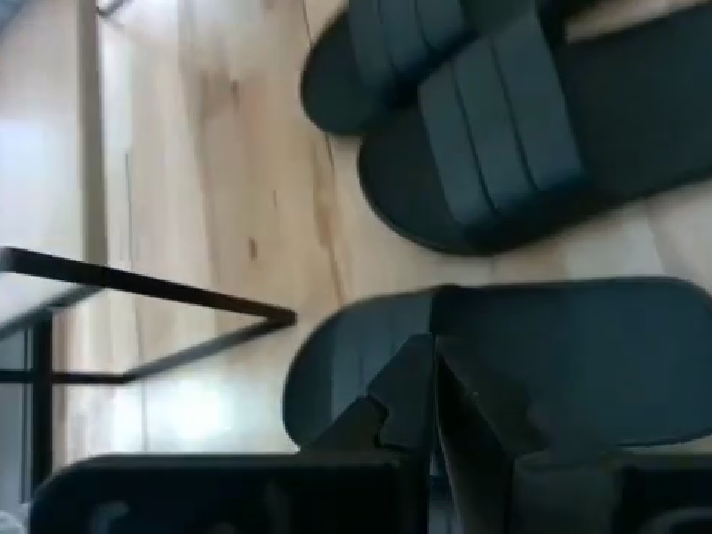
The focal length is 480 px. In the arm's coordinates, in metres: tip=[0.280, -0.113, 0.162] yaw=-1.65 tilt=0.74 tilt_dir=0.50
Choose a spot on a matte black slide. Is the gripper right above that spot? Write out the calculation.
Matte black slide: at (389, 39)
Spot straight below the gripper: (546, 375)
Error right in the image ≈ -0.074 m
Error up in the image ≈ 0.209 m
Image right, in the arm's axes = (cos(yaw), sin(yaw)) = (cos(-1.65), sin(-1.65)) = (-0.079, -0.997)
Image up, in the arm's axes = (-sin(yaw), cos(yaw)) = (0.997, -0.079)
Move = error right · image right + error up · image up = -0.074 · (-0.079, -0.997) + 0.209 · (0.997, -0.079) = (0.214, 0.057) m
Target = tip + move = (0.280, -0.113) + (0.214, 0.057) = (0.494, -0.056) m
Length of the move = √(0.214² + 0.057²) = 0.221 m
Lined up (within 0.02 m)? 0.221 ≥ 0.02, so no
